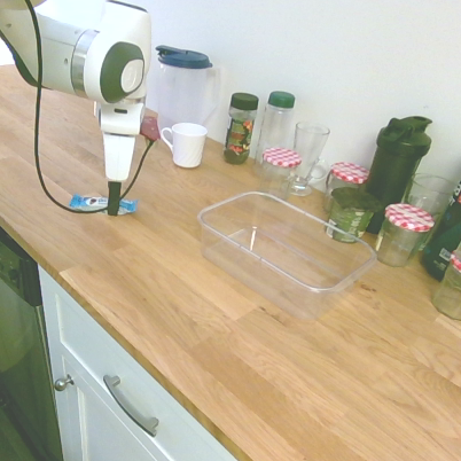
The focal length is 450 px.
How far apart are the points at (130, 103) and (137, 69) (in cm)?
8.1
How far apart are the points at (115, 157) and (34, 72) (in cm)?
16.6
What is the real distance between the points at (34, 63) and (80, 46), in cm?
7.4
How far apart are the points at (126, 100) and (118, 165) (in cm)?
10.6
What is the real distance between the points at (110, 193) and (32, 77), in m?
0.230
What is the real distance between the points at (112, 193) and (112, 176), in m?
0.072
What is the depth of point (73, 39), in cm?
61.5
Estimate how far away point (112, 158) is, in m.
0.730
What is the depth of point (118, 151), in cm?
72.6
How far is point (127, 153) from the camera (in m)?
0.729
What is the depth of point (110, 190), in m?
0.811
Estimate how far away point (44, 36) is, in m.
0.620
